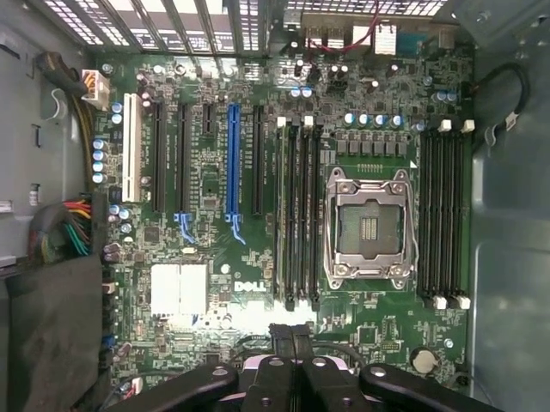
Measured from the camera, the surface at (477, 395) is 28.5 cm away.
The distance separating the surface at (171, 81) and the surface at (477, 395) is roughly 37.2 cm.
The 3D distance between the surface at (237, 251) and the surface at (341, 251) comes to 8.8 cm.
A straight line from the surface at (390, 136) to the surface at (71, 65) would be 26.3 cm long.
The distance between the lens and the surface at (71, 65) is 25.8 cm.
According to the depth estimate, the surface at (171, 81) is 28.2 cm from the camera.
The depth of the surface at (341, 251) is 28.7 cm.
